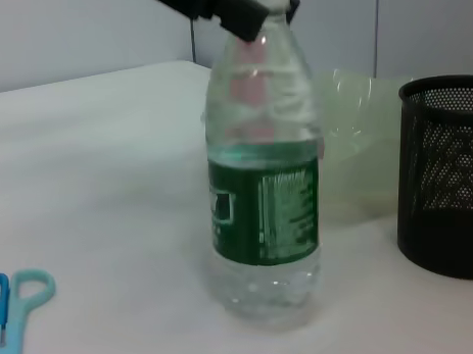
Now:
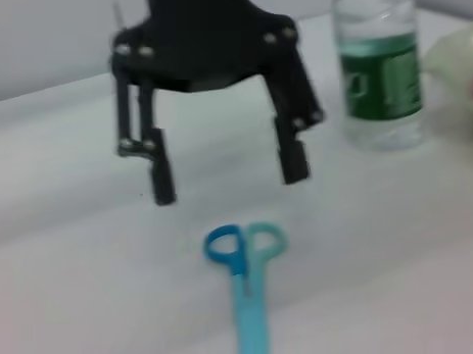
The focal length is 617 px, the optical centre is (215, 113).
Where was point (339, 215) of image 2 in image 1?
[113, 261]
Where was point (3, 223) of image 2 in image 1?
out of view
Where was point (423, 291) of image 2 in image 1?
[182, 330]
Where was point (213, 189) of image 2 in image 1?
out of view
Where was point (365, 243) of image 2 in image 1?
[134, 287]
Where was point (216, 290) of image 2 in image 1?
out of view
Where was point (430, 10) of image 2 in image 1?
hidden
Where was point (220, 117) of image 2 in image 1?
[3, 165]
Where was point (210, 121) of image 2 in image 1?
out of view
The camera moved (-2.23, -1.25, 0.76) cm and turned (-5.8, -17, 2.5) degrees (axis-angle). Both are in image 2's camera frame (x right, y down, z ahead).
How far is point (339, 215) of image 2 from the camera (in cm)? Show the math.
Same point in image 1: (113, 261)
Lens distortion: small
With the camera's turn undone = (113, 261) rotated by (5.8, 17, -2.5) degrees = (303, 196)
Shift in x = 303 - 339 = -36 px
Pixels from centre = 303 - 215 = 88 px
Depth = (focal length * move right - pixels from centre * move ahead) / shift = (617 * (-2.23) - 88 * 0.76) / (-36) = (-1375.91 - 66.88) / (-36) = -1442.79 / (-36) = 40.1 cm
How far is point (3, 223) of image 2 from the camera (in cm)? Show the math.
Same point in image 1: out of view, so can't triangulate
Depth: about 48.9 cm
